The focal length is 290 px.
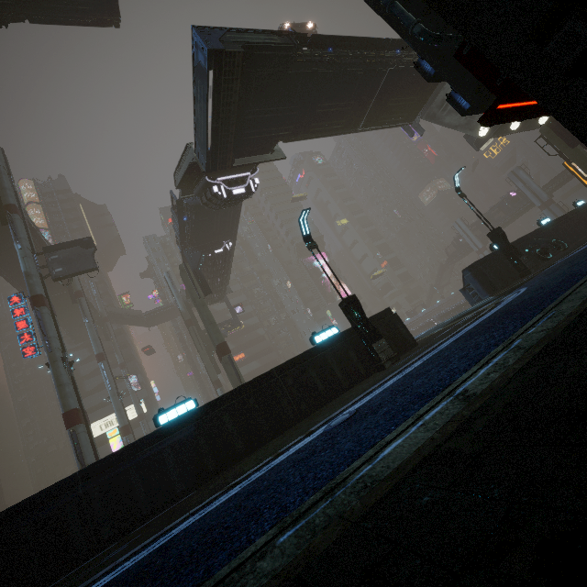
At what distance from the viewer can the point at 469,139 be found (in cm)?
2628

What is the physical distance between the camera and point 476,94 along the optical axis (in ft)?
21.0

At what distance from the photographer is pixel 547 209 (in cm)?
5156

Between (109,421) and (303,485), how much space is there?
61.6m

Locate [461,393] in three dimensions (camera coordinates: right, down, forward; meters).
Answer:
(1.85, 1.09, 3.22)

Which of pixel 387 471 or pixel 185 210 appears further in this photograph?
pixel 185 210

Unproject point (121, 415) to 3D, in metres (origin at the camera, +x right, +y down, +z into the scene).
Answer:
(-19.08, 13.48, 32.56)

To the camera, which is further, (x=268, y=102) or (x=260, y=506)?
(x=268, y=102)

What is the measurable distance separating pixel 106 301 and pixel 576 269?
70.9 metres

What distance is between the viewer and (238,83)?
1306 centimetres

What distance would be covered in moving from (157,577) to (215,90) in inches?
608

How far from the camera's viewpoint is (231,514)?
382cm

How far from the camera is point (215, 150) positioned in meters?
15.5

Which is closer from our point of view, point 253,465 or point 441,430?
point 441,430

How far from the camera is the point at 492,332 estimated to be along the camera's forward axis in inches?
220

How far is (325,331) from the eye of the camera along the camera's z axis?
11625 millimetres

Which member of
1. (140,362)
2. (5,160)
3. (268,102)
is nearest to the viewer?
(268,102)

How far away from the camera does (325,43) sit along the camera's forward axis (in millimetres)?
14984

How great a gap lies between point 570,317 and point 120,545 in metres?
9.41

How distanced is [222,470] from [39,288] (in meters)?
22.2

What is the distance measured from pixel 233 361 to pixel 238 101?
17327 mm

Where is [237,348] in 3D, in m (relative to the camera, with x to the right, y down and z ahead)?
(-11.99, 11.60, 62.41)

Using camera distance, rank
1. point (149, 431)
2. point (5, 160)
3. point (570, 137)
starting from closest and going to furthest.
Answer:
point (570, 137) → point (5, 160) → point (149, 431)
